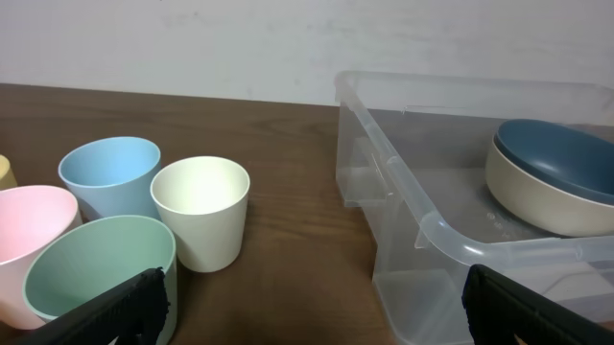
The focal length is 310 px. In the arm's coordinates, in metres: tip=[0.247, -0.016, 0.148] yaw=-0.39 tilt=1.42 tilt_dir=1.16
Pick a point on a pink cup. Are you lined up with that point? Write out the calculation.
Pink cup: pixel (28, 230)
Going straight down, the gripper lands: below the picture
Gap right in the picture ≈ -0.208 m
Gap up in the picture ≈ 0.114 m
Picture right, in the arm's axes = (cos(yaw), sin(yaw)) = (cos(-0.39), sin(-0.39)) = (0.925, -0.380)
Picture up, in the arm's axes = (-sin(yaw), cos(yaw)) = (0.380, 0.925)
Move = gap right × picture right + gap up × picture up = -0.208 × (0.925, -0.380) + 0.114 × (0.380, 0.925) = (-0.149, 0.184) m
Goal = tip + move = (0.247, -0.016) + (-0.149, 0.184) = (0.098, 0.168) m
Length of the move = √((-0.149)² + 0.184²) = 0.237 m
Lined up (within 0.02 m)? 0.237 ≥ 0.02, so no
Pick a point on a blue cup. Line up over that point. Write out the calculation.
Blue cup: pixel (109, 172)
Going straight down, the gripper lands: below the picture
Gap right in the picture ≈ -0.179 m
Gap up in the picture ≈ 0.184 m
Picture right, in the arm's axes = (cos(yaw), sin(yaw)) = (cos(-0.39), sin(-0.39)) = (0.925, -0.380)
Picture up, in the arm's axes = (-sin(yaw), cos(yaw)) = (0.380, 0.925)
Move = gap right × picture right + gap up × picture up = -0.179 × (0.925, -0.380) + 0.184 × (0.380, 0.925) = (-0.096, 0.238) m
Goal = tip + move = (0.247, -0.016) + (-0.096, 0.238) = (0.151, 0.222) m
Length of the move = √((-0.096)² + 0.238²) = 0.257 m
Lined up before the move (within 0.02 m)? 0.257 ≥ 0.02, so no
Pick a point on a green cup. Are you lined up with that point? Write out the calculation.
Green cup: pixel (96, 264)
Going straight down, the gripper lands: below the picture
Gap right in the picture ≈ -0.137 m
Gap up in the picture ≈ 0.082 m
Picture right, in the arm's axes = (cos(yaw), sin(yaw)) = (cos(-0.39), sin(-0.39)) = (0.925, -0.380)
Picture up, in the arm's axes = (-sin(yaw), cos(yaw)) = (0.380, 0.925)
Move = gap right × picture right + gap up × picture up = -0.137 × (0.925, -0.380) + 0.082 × (0.380, 0.925) = (-0.096, 0.128) m
Goal = tip + move = (0.247, -0.016) + (-0.096, 0.128) = (0.151, 0.112) m
Length of the move = √((-0.096)² + 0.128²) = 0.160 m
Lined up (within 0.02 m)? 0.160 ≥ 0.02, so no
